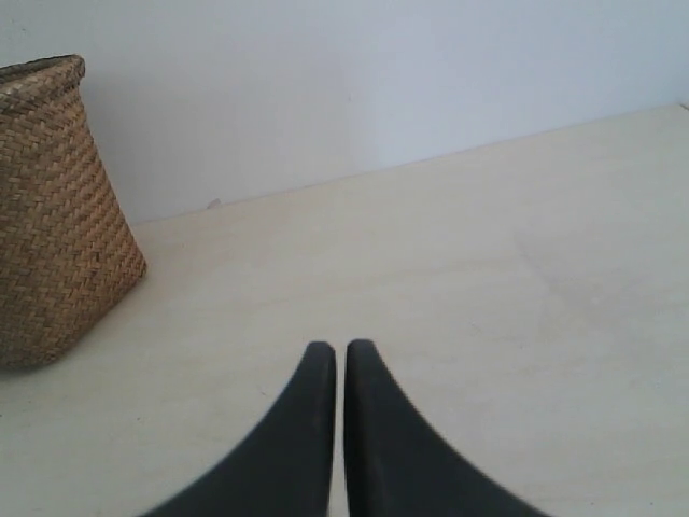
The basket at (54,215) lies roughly 436 millimeters from the fingertips.
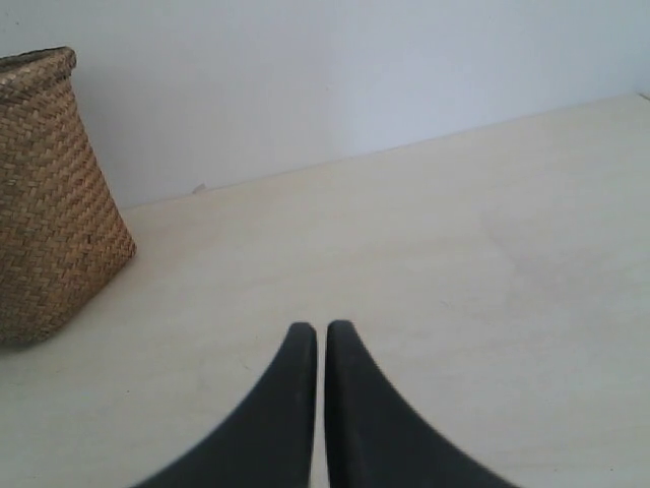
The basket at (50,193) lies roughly 440 millimeters from the fingertips.
